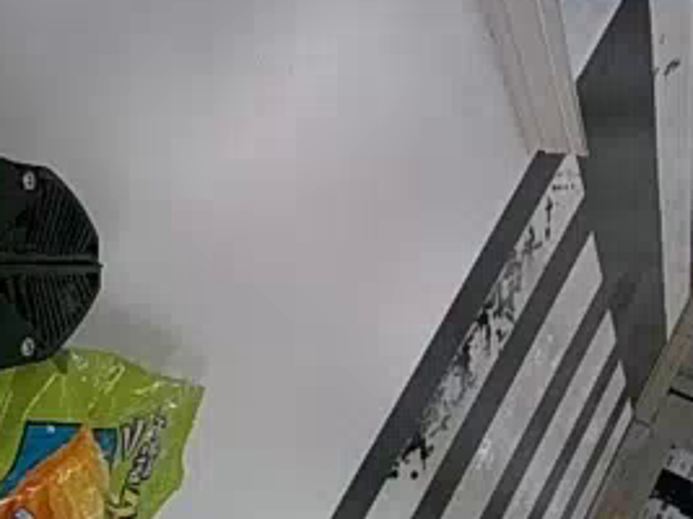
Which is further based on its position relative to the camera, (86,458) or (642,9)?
(642,9)

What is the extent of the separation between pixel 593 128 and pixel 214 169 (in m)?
2.812

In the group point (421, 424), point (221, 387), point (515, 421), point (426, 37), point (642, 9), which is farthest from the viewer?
point (515, 421)

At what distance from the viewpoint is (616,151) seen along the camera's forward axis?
3.095m

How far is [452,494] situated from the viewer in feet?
9.060

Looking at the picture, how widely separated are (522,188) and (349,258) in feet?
7.003

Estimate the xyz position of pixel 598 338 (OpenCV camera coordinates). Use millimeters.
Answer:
(1614, 516, 3896)

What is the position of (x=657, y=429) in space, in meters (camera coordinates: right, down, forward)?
(2.977, 1.650, 5.857)

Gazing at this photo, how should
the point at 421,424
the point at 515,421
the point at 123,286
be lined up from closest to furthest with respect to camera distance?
the point at 123,286 → the point at 421,424 → the point at 515,421

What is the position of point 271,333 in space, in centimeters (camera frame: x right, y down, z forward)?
(-4.3, 4.2, 31.6)

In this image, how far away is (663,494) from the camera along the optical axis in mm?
7955

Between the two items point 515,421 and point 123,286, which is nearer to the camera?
point 123,286

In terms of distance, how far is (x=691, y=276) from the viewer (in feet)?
19.076

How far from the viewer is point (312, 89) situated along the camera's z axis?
289 millimetres

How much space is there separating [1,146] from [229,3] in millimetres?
114

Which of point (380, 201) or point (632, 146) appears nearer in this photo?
point (380, 201)

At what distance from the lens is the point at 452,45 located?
372 millimetres

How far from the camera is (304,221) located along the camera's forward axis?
1.024ft

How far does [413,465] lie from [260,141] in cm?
228.8

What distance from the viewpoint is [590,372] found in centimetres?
403.9

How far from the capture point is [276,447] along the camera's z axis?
349mm

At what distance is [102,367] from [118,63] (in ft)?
0.398

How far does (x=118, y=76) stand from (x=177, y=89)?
2.8 cm
